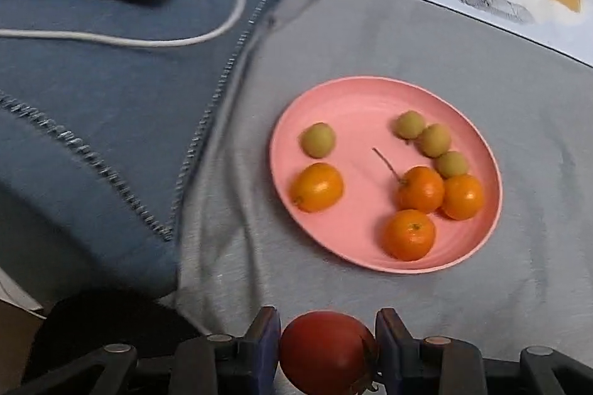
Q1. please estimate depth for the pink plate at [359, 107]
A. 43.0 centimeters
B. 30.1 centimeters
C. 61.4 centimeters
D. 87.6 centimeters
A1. A.

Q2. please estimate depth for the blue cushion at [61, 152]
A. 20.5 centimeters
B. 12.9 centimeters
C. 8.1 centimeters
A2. A.

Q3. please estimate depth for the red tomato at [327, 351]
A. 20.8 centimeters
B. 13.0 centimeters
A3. B.

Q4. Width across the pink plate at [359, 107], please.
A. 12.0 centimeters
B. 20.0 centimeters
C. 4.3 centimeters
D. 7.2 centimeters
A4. B.

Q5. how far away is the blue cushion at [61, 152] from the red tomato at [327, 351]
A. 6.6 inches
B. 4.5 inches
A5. A.

